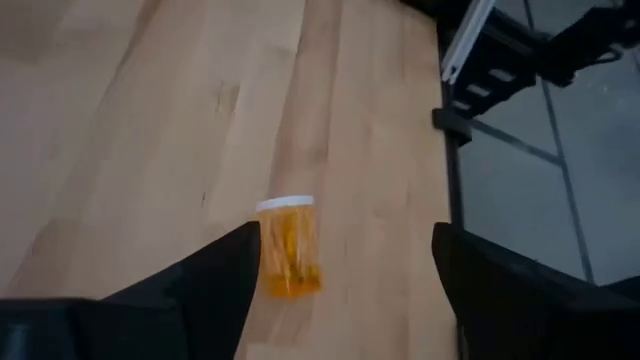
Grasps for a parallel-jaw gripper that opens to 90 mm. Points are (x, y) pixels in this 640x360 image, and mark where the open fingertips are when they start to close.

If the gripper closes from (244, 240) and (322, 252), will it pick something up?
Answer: Yes

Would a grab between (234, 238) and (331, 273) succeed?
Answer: Yes

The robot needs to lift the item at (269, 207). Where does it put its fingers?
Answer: [[248, 257], [319, 243]]

